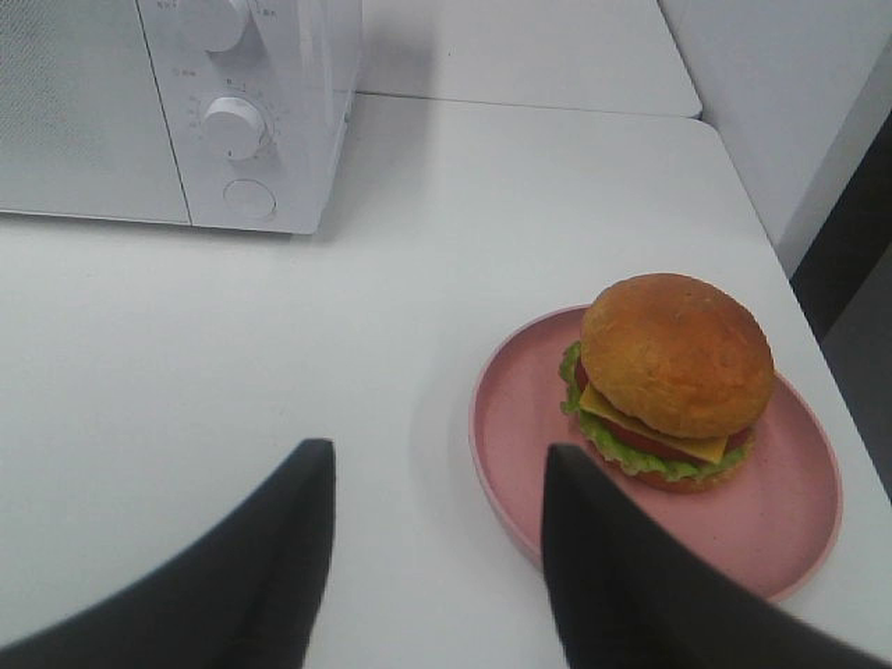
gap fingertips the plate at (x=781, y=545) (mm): 312
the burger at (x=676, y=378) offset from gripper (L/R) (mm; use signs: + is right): 113
